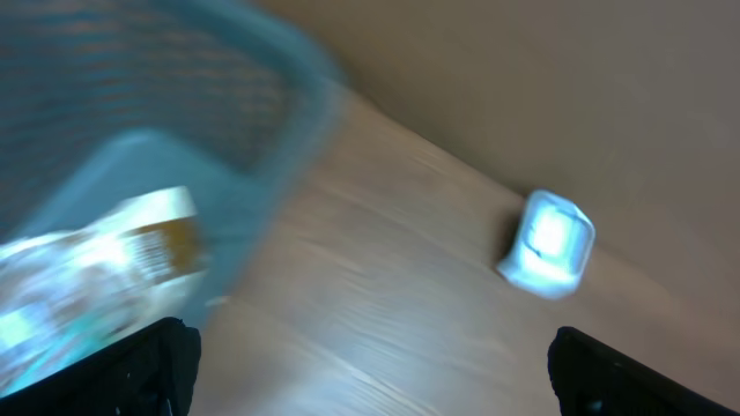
> State the lateral offset of the basket located at <168, 93> with respect to the gripper tips. Give it in centimetres.
22.9 centimeters left
> 27 centimeters forward along the gripper axis — would that still leave it short of the basket located at <168, 93>?
Yes
> how much up/down does the arm need to go, in the gripper frame, to face the basket located at <168, 93> straight on
Give it in centimetres.
0.5 centimeters up
